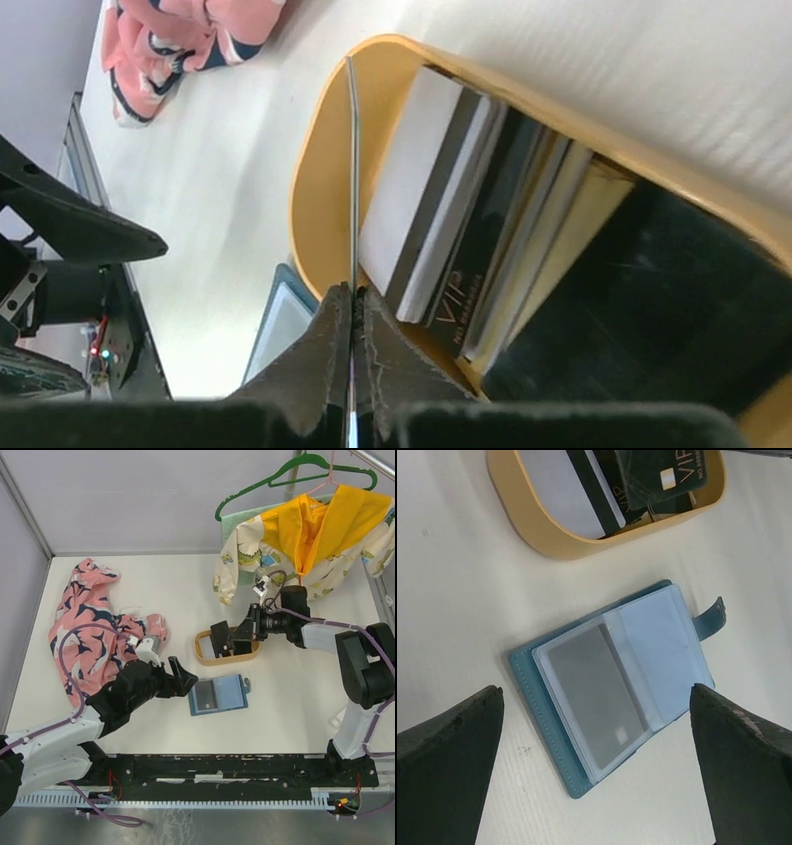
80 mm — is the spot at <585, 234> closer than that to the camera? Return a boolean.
False

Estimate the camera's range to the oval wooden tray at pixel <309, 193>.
243 mm.

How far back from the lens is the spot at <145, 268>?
502 mm.

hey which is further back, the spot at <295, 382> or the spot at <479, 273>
The spot at <479, 273>.

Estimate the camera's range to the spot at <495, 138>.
187 mm.

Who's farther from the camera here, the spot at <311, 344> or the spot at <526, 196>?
The spot at <526, 196>.

